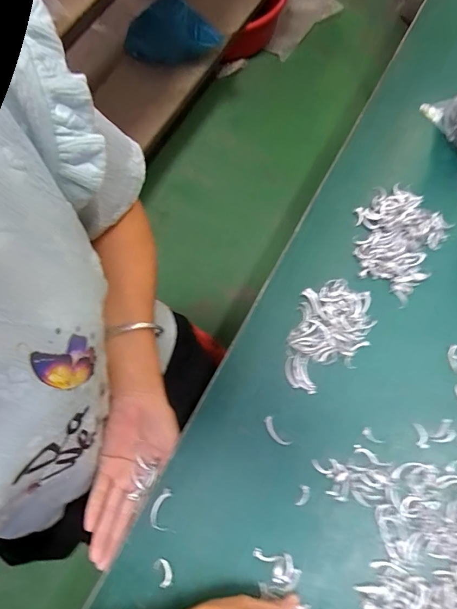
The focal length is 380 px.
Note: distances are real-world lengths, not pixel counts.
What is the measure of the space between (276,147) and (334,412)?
3.946ft

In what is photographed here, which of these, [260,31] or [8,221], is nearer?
[8,221]

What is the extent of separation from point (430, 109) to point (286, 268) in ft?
0.873

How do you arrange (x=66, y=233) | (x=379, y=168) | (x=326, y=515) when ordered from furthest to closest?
(x=379, y=168) → (x=326, y=515) → (x=66, y=233)

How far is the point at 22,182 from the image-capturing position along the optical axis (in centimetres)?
23.2

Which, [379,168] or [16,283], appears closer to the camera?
[16,283]

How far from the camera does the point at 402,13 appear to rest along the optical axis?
132.2 cm

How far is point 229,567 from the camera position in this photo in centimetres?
32.0

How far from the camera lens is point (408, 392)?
358mm

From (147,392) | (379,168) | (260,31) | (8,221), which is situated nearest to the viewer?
(8,221)

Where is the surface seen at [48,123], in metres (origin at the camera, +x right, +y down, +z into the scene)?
(-0.112, -0.113, 0.240)

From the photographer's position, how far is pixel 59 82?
9.25 inches

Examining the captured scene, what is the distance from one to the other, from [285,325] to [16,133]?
0.888ft

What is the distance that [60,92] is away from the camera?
238 mm

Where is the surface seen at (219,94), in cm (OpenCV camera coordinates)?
(-3.1, -76.4, 137.5)

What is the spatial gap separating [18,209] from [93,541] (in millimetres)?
274

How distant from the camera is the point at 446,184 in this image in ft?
1.407

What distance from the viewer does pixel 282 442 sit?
13.72 inches

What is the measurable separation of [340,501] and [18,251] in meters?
0.320

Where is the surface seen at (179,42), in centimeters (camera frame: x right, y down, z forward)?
(-13.7, -73.6, 106.7)

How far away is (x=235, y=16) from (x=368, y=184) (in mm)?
1121

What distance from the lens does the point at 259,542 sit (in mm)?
326

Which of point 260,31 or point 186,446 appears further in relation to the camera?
point 260,31
